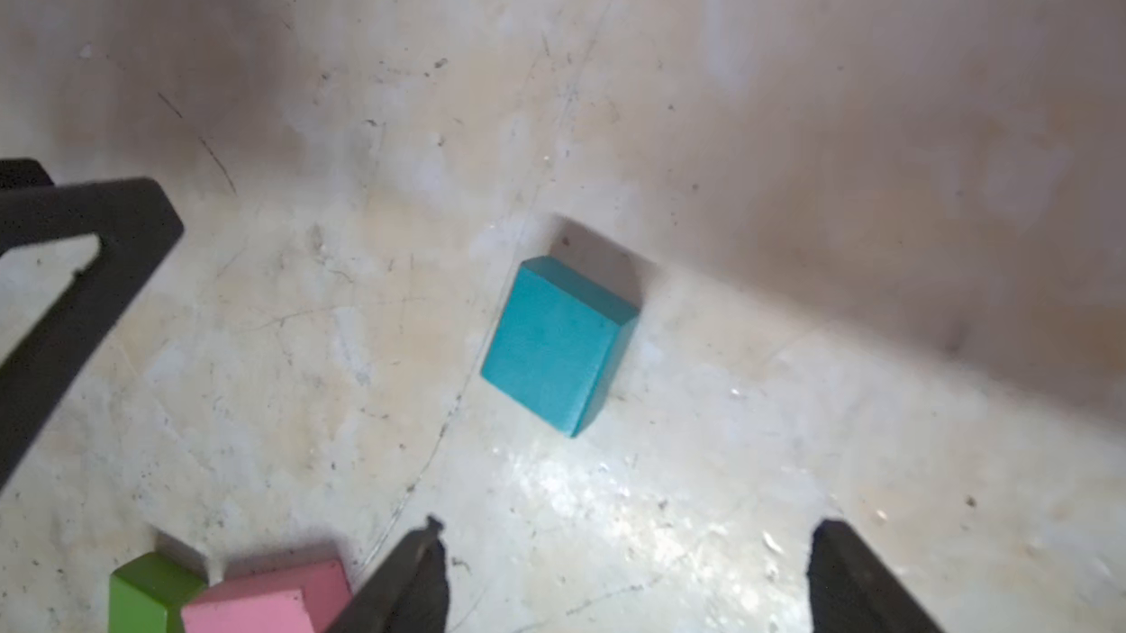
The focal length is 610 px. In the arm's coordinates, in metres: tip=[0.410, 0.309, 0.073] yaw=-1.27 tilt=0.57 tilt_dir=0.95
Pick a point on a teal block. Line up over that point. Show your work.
Teal block: at (558, 344)
Spot straight below the gripper: (706, 448)
Offset right in the picture ≈ -0.032 m
Offset up in the picture ≈ 0.025 m
Picture right, in the arm's axes = (cos(yaw), sin(yaw)) = (cos(-1.27), sin(-1.27)) = (0.296, -0.955)
Picture up, in the arm's axes = (-sin(yaw), cos(yaw)) = (0.955, 0.296)
Move = offset right × picture right + offset up × picture up = -0.032 × (0.296, -0.955) + 0.025 × (0.955, 0.296) = (0.014, 0.038) m
New position = tip + move = (0.410, 0.309) + (0.014, 0.038) = (0.424, 0.347) m
Length of the move = √(0.014² + 0.038²) = 0.040 m
Lined up already (within 0.02 m)? 0.040 ≥ 0.02, so no
